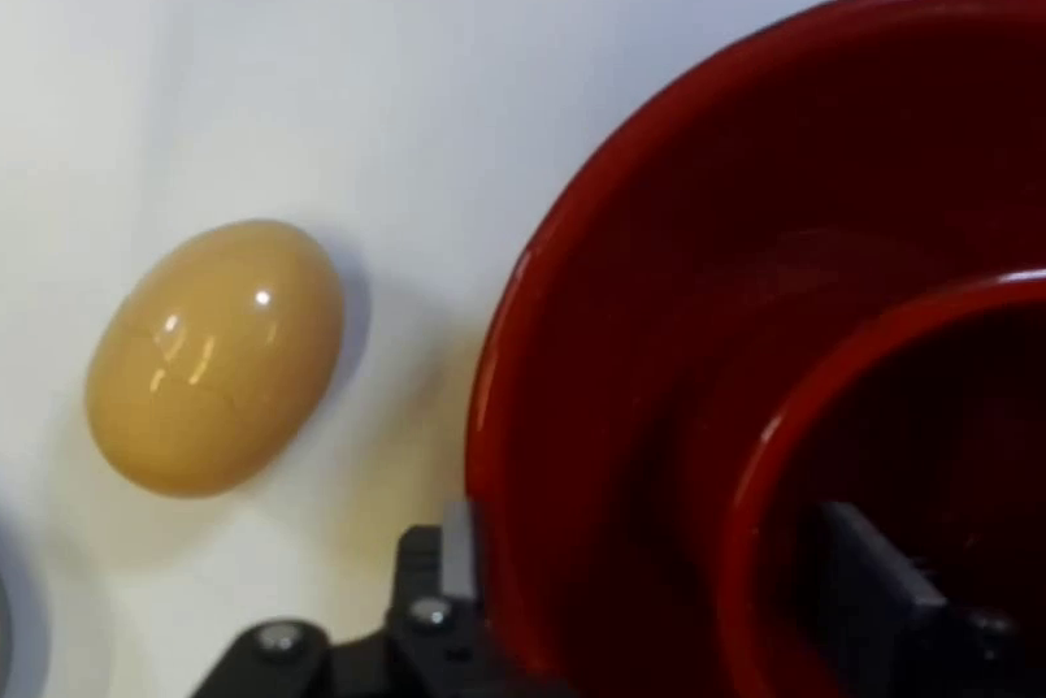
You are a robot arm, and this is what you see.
The egg at (218,347) less wide than 8 cm?
1. Yes
2. No

1.

Length of the egg at (218,347) (longest side)?
1. 12 cm
2. 6 cm

2.

